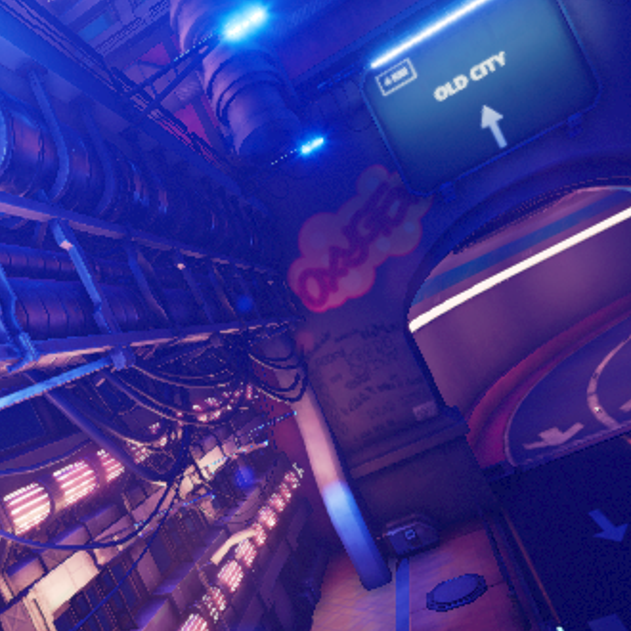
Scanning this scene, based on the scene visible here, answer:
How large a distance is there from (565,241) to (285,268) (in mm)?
41415

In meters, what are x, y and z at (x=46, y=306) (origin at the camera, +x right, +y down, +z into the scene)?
(-3.72, -0.11, 8.12)

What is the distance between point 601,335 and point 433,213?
34.7 m

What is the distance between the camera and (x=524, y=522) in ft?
78.7

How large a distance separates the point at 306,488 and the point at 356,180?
14.5 m

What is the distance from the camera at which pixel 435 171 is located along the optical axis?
26.0m

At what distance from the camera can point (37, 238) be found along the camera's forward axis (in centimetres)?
1024

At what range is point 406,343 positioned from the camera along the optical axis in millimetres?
26836

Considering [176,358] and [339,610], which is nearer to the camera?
[176,358]

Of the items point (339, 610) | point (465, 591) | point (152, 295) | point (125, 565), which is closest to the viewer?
point (152, 295)

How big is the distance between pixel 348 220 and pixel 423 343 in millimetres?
15115

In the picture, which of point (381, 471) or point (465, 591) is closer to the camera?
point (465, 591)

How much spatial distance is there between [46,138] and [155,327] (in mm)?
3997

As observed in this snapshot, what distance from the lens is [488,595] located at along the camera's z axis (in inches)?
756

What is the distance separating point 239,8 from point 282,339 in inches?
511

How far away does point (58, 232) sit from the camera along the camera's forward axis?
9092 millimetres

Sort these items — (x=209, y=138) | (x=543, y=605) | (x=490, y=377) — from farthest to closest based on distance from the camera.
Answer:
(x=490, y=377), (x=209, y=138), (x=543, y=605)

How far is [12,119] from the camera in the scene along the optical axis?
8.24m

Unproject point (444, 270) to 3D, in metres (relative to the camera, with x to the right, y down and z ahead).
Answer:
(8.59, -2.84, 43.98)

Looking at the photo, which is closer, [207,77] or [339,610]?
[339,610]

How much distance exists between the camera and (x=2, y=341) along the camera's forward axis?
656cm

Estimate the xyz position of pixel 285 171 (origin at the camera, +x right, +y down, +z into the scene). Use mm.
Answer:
(-1450, -6136, 27439)

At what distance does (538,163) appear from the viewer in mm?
26128
